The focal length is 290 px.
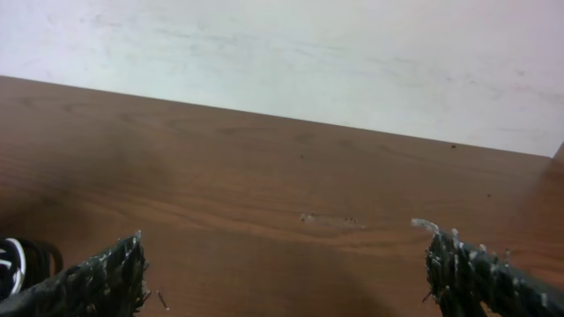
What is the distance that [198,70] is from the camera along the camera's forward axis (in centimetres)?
57.8

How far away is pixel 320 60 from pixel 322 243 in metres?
0.373

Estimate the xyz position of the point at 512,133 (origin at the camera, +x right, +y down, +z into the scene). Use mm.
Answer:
(503, -52, 611)

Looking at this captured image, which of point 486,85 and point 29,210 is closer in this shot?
point 29,210

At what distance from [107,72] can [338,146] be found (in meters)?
0.501

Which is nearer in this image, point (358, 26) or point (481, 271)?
point (481, 271)

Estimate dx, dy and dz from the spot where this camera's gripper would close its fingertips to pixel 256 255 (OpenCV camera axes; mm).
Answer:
(-23, 68, 204)

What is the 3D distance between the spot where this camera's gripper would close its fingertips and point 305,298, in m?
0.196

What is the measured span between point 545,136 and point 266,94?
60.5cm

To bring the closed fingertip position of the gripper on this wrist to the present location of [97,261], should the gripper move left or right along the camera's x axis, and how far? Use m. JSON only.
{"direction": "left", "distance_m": 0.051}

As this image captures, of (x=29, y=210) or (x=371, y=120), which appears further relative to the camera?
(x=371, y=120)

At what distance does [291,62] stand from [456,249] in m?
0.528

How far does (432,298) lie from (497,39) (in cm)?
50.7

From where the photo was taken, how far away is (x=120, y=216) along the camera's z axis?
319 millimetres

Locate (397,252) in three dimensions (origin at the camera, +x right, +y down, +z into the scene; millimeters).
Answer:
(135, 109, 328)

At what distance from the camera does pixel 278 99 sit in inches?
23.57

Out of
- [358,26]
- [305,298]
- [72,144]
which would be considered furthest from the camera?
[358,26]

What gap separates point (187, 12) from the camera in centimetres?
52.8

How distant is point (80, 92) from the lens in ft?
1.947

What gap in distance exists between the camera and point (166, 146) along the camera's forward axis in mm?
456

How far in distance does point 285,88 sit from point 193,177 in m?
0.286

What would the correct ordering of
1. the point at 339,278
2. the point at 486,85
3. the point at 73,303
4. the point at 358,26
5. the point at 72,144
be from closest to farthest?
the point at 73,303, the point at 339,278, the point at 72,144, the point at 358,26, the point at 486,85

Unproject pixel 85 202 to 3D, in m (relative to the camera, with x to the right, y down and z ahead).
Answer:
(-0.226, 0.053, 0.329)

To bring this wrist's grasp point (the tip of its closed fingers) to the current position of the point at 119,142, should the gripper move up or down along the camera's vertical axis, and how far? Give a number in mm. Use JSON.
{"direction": "up", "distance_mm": 59}

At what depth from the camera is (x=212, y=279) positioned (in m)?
0.268

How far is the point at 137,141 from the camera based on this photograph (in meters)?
0.458

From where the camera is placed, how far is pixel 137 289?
0.310ft
